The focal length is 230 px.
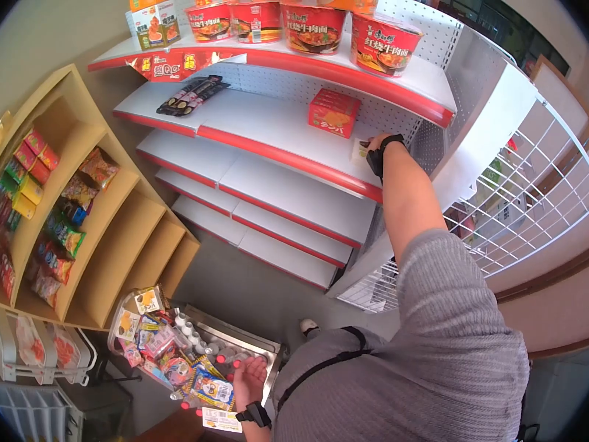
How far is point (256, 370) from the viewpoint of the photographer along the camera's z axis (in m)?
0.524

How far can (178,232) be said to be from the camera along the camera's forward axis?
132.4 centimetres

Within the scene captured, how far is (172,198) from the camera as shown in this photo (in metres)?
1.538

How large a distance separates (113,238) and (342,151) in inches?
43.24

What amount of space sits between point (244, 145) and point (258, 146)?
0.047m

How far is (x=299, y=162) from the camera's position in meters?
0.654

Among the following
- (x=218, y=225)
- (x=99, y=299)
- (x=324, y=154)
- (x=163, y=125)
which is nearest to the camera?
(x=324, y=154)

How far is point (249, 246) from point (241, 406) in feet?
3.972

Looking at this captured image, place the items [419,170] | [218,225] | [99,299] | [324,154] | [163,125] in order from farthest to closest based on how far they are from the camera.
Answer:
[218,225], [99,299], [163,125], [324,154], [419,170]

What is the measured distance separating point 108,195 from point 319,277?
135.7 centimetres

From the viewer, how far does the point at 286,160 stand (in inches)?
26.00

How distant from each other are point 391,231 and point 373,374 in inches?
8.55

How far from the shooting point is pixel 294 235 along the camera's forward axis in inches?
46.84

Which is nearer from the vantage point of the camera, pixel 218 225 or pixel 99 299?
pixel 99 299

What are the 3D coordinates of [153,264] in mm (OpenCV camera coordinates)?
(-871, 272, 1190)

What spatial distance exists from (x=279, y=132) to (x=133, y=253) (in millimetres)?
960

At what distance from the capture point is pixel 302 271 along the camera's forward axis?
152.3cm

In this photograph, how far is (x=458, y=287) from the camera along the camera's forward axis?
0.193m

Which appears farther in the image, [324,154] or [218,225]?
[218,225]

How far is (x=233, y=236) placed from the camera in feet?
5.152

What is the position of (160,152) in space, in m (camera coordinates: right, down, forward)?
(-0.747, -0.385, 1.068)

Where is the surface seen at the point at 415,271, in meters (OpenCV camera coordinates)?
(0.146, 0.062, 0.241)
